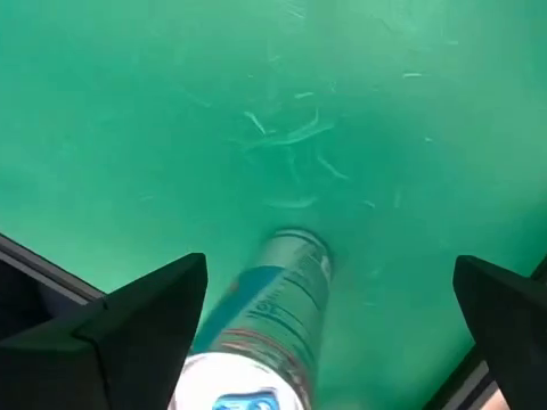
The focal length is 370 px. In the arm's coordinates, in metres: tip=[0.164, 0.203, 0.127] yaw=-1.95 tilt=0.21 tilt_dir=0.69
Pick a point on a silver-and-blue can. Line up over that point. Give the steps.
Silver-and-blue can: at (270, 308)
Going straight down, the gripper lands at: (353, 184)
Offset right in the picture ≈ -0.031 m
Offset up in the picture ≈ -0.037 m
Picture right, in the arm's axes = (cos(yaw), sin(yaw)) = (cos(-1.95), sin(-1.95)) = (-0.370, -0.929)
Picture up, in the arm's axes = (-sin(yaw), cos(yaw)) = (0.929, -0.370)
Move = offset right × picture right + offset up × picture up = -0.031 × (-0.370, -0.929) + (-0.037) × (0.929, -0.370) = (-0.023, 0.042) m
Goal = tip + move = (0.164, 0.203) + (-0.023, 0.042) = (0.141, 0.245) m
Distance to move = √((-0.023)² + 0.042²) = 0.048 m
Lined up before moving (within 0.02 m)? 0.048 ≥ 0.02, so no
